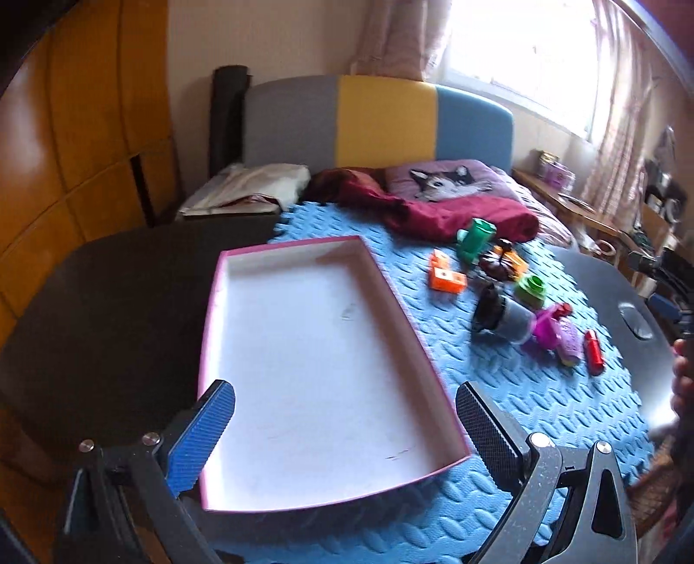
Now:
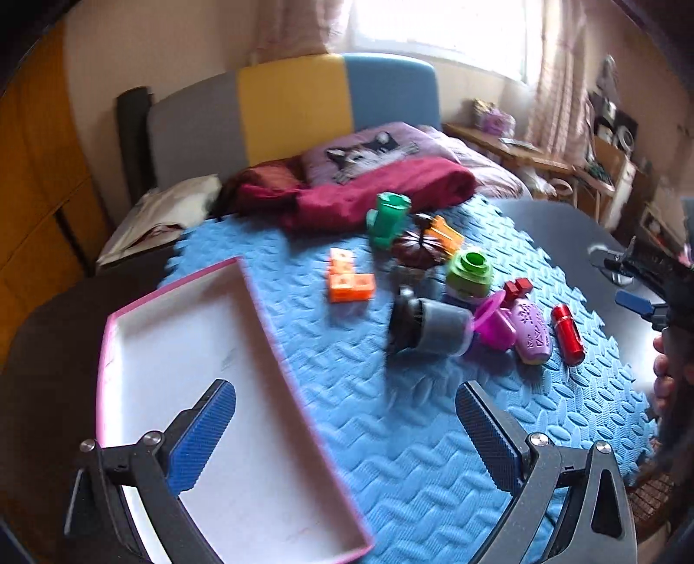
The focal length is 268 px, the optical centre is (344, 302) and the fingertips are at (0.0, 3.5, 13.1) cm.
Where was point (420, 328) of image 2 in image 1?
[502, 314]
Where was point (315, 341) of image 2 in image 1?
[419, 312]
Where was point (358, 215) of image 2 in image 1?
[451, 231]
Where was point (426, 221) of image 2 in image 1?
[506, 246]
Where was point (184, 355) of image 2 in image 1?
[302, 301]
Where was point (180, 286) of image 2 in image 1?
[302, 245]
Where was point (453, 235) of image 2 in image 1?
[521, 263]
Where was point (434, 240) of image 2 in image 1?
[509, 261]
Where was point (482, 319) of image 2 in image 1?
[538, 321]
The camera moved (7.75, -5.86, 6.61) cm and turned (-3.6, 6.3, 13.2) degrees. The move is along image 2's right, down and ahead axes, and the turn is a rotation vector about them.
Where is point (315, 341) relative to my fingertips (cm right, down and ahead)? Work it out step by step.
In image 1: (419, 312)
Lens distortion: small
Without the rotation = (419, 312) rotated by (3.6, -6.3, -13.2) degrees = (387, 282)
Parallax in x = 387 − 315 = 72 px
Pixels from centre = 387 − 344 = 43 px
Depth = (focal length × move right − pixels from centre × move ahead) ÷ parallax = (268 × 7.75 − 43 × 6.61) ÷ 72 = (2077 − 284.23) ÷ 72 = 1792.77 ÷ 72 = 24.9 cm
Right of the camera = (x − centre x) × depth ÷ focal length = (315 − 344) × 24.9 ÷ 268 = -2.7 cm
Down from the camera = (y − centre y) × depth ÷ focal length = (341 − 302) × 24.9 ÷ 268 = 3.6 cm
From the fingertips = (right, down, depth) − fingertips = (-2.7, 3.6, 24.9) − (0.0, 3.5, 13.1) = (-2.7, 0.1, 11.8) cm
Is that point where the fingertips would close? no
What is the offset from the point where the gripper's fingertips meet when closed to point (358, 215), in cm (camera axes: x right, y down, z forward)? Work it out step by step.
In image 1: (451, 231)
Lens distortion: too large to triangulate
Depth ≈ 35.1 cm
Right of the camera ≈ 1.9 cm
Down from the camera ≈ -11.9 cm
From the fingertips = (right, down, depth) − fingertips = (1.9, -11.9, 35.1) − (0.0, 3.5, 13.1) = (1.9, -15.4, 22.0) cm
Is that point where the fingertips would close? no
